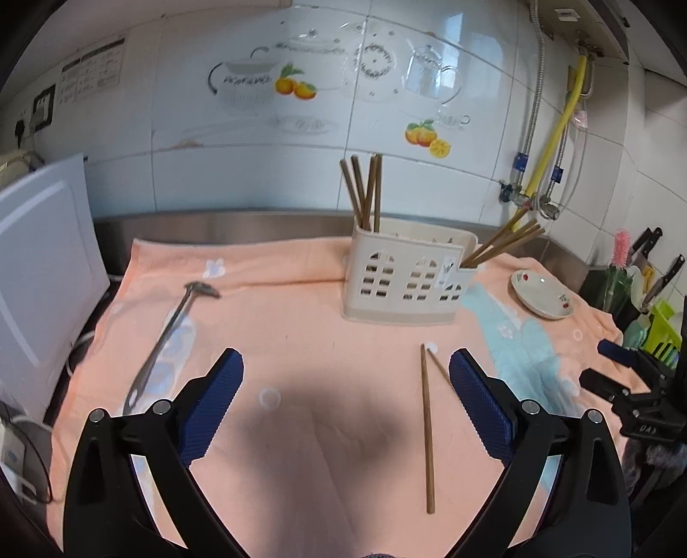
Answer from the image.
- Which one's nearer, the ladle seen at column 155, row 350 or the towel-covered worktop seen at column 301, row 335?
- Between the towel-covered worktop seen at column 301, row 335 and the ladle seen at column 155, row 350, the nearer to the camera turns out to be the ladle.
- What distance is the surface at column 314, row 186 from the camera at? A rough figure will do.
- The surface at column 314, row 186 lies at roughly 43 centimetres from the camera.
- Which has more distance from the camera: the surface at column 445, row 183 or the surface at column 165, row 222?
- Of the pair the surface at column 165, row 222 and the surface at column 445, row 183, the one farther out is the surface at column 445, row 183.
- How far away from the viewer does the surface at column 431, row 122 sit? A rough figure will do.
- The surface at column 431, row 122 appears at a camera distance of 40 centimetres.
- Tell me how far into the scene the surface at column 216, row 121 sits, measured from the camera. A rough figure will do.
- Along the camera's viewing axis, the surface at column 216, row 121 is 32 centimetres out.
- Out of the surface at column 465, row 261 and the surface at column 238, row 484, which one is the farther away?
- Between the surface at column 465, row 261 and the surface at column 238, row 484, the one lying at greater depth is the surface at column 465, row 261.
